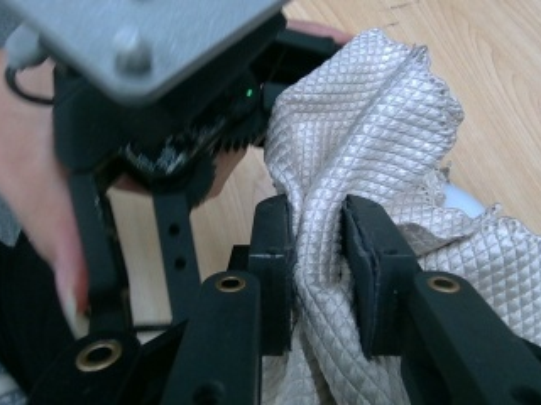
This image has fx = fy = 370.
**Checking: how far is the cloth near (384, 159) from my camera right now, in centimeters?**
The camera is 9.0 centimeters from the cloth near (384, 159).

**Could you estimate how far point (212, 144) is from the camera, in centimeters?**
Depth: 11.8 centimeters.

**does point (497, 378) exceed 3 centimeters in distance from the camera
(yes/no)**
Yes

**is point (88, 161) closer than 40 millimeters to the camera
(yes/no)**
No

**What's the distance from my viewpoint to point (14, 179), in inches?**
The camera is 4.6 inches from point (14, 179).

